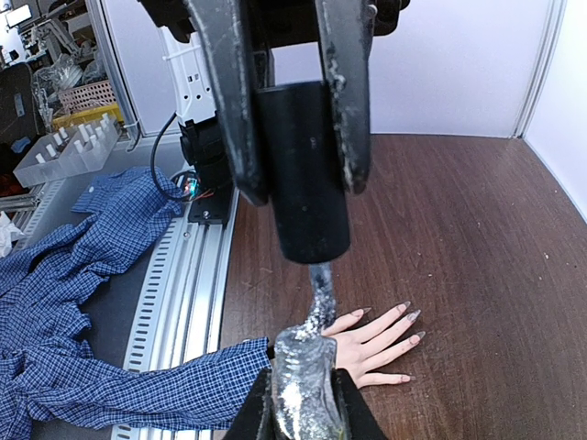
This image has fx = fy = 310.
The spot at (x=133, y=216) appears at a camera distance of 45.5 cm.
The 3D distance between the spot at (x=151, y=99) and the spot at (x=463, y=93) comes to 73.9 cm.
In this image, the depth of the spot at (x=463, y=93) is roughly 63.5 cm.
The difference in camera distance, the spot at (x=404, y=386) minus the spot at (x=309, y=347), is 23.9 cm.
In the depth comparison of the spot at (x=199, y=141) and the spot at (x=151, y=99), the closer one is the spot at (x=199, y=141).
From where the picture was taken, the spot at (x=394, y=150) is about 61.6 cm away.
